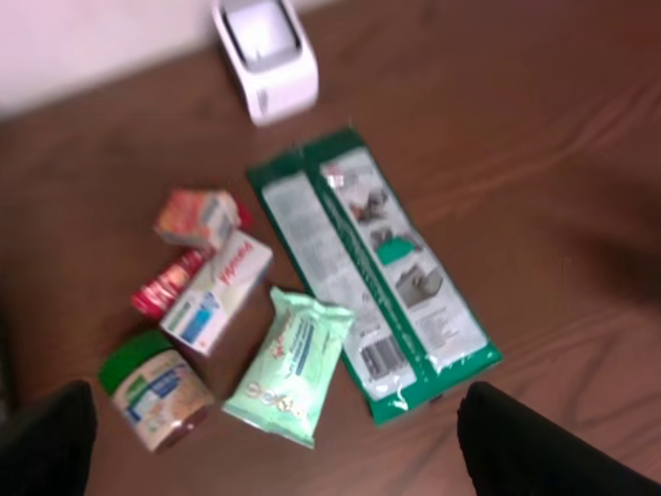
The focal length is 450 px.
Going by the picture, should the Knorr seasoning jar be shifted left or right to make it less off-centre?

Right

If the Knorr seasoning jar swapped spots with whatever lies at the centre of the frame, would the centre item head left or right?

Left

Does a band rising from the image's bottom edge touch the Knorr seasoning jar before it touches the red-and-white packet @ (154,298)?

Yes

